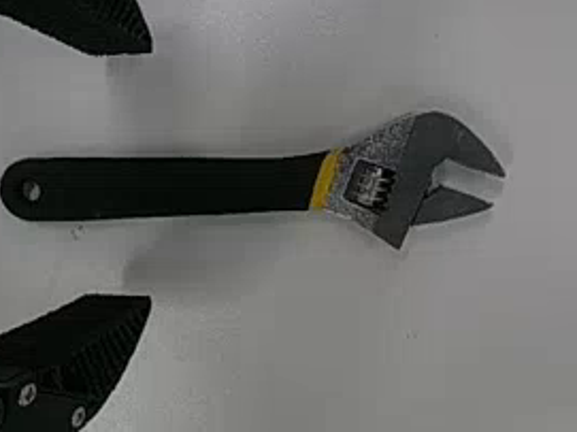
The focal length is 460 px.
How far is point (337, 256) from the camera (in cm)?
17.9
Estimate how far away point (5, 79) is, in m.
0.19
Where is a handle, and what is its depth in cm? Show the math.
Location: (56, 190)
Opposite edges: (0, 190), (320, 185)
Size in pixels = √((320 - 0)² + (190 - 185)²) = 320 px
Physical size ≈ 13.0 cm
Depth = focal length × physical size / size in pixels = 460 × 13.0 / 320 = 18.7 cm
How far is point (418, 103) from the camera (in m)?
0.17
